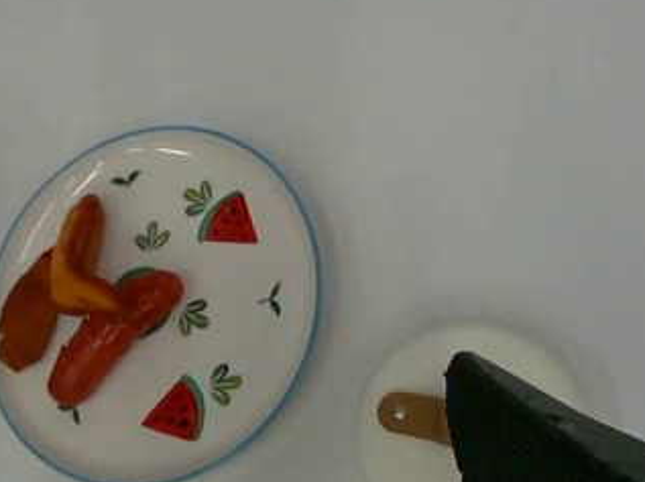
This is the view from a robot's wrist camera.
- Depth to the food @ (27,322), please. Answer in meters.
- It's 0.457 m away.
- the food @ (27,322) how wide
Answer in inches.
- 1.2 in wide.
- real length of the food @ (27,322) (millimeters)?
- around 69 mm
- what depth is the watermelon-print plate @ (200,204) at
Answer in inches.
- 18.1 in.
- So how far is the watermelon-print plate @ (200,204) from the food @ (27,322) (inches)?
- Best guess: 4.7 in.
